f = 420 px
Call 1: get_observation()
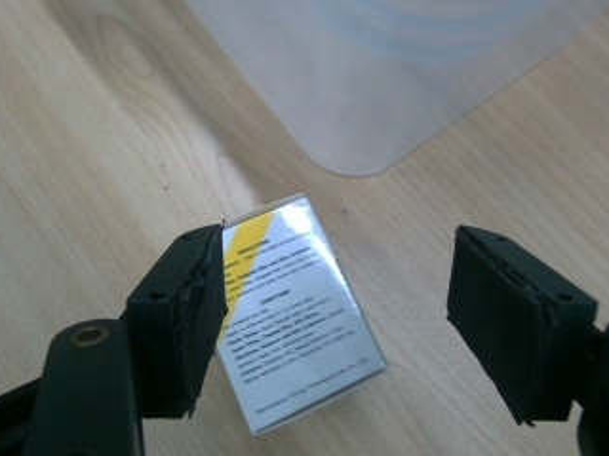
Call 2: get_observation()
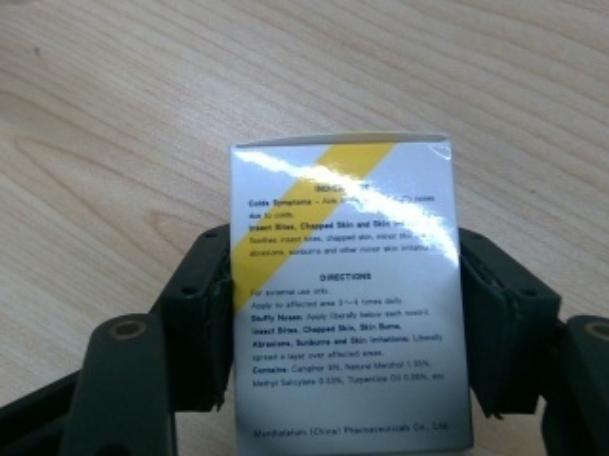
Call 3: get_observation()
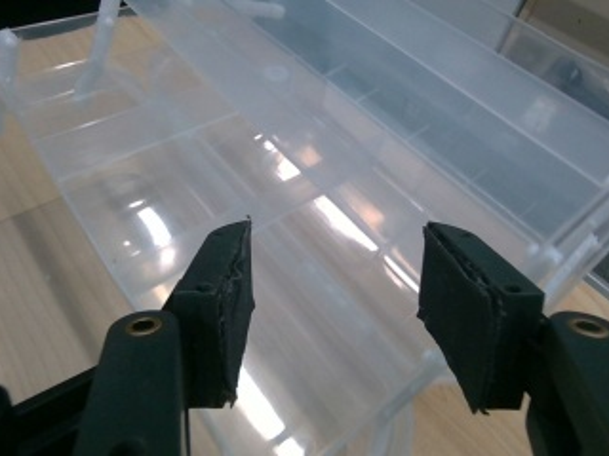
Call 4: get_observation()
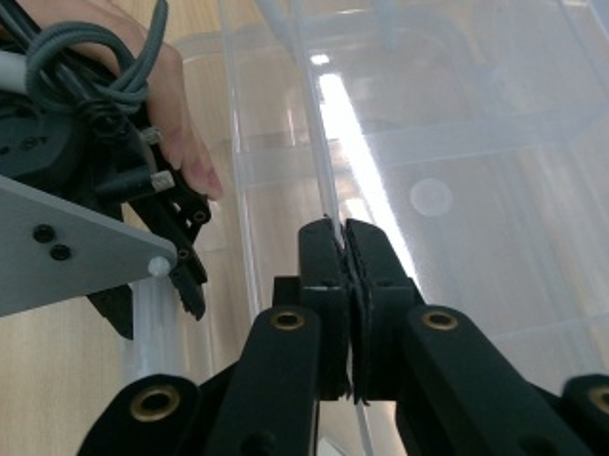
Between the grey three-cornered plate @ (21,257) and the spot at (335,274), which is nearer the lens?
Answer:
The spot at (335,274)
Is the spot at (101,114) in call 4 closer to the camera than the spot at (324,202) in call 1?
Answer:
Yes
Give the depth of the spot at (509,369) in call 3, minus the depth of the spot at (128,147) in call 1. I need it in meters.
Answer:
-0.114 meters
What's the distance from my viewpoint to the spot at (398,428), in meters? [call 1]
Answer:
0.162 meters
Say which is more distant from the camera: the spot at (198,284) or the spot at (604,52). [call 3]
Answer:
The spot at (604,52)
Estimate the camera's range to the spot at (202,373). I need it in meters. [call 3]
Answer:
0.074 meters
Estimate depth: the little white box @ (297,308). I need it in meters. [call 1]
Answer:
0.130 meters
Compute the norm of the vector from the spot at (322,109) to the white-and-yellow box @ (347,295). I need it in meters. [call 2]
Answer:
0.071 meters
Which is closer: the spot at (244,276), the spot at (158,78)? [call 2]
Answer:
The spot at (244,276)
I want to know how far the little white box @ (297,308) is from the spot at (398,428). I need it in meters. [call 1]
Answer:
0.073 meters
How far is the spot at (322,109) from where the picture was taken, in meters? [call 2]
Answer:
0.131 meters
